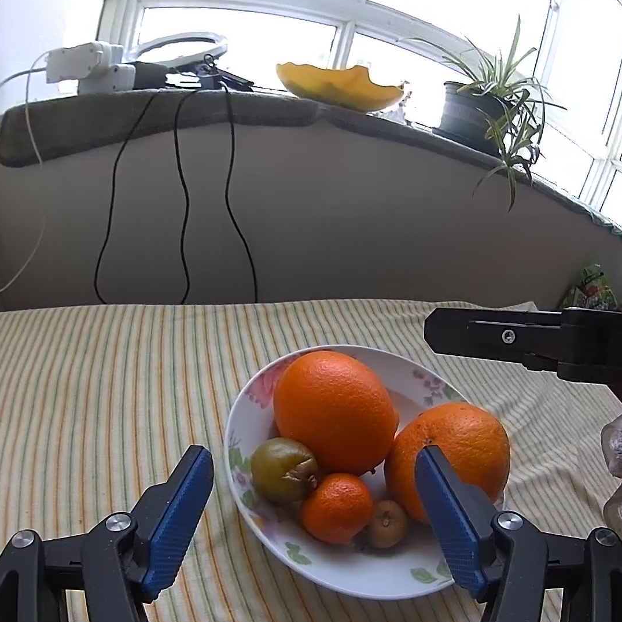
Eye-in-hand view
Operator: Can I get the width of the green-brown fruit located at (283, 470)?
Robot: 3.3 cm
Operator: distance camera the small mandarin
Robot: 15.7 cm
Operator: Can you estimate how far the little brown fruit located at (386, 523) is from the small mandarin located at (338, 508)?
Robot: 3.4 cm
Operator: what depth is the green-brown fruit located at (283, 470) at
Robot: 16.2 cm
